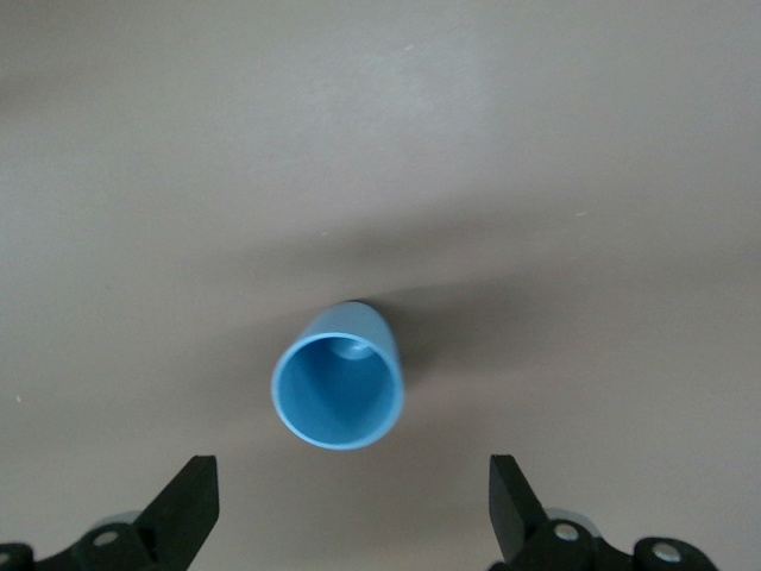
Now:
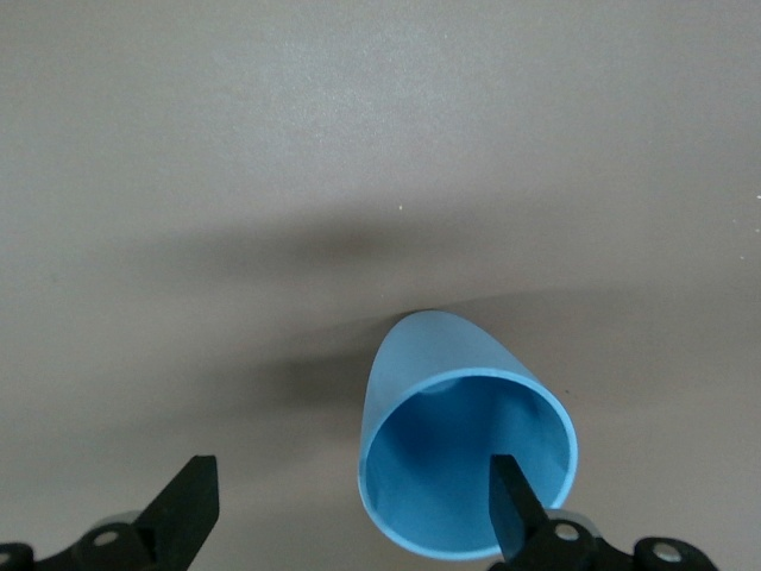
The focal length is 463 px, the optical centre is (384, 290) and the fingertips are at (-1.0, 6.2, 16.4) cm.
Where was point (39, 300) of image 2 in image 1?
[99, 301]
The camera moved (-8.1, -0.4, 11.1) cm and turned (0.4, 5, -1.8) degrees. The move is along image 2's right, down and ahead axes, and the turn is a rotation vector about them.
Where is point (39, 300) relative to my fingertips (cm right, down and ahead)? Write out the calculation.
In image 1: (99, 301)
Lens distortion: small
Corrected for the turn = (99, 301) rotated by (-0.4, -5, 1.8) degrees = (40, 295)
Shift in y = 295 - 300 = -5 px, too small to triangulate
Depth: about 24.0 cm
Right of the camera: about -18.1 cm
Down from the camera: about 0.5 cm
From the fingertips = (right, down, depth) - fingertips = (-18.1, 0.5, 24.0) - (-1.0, 6.2, 16.4) = (-17.1, -5.7, 7.6) cm
Would closing now pinch that exact spot? no
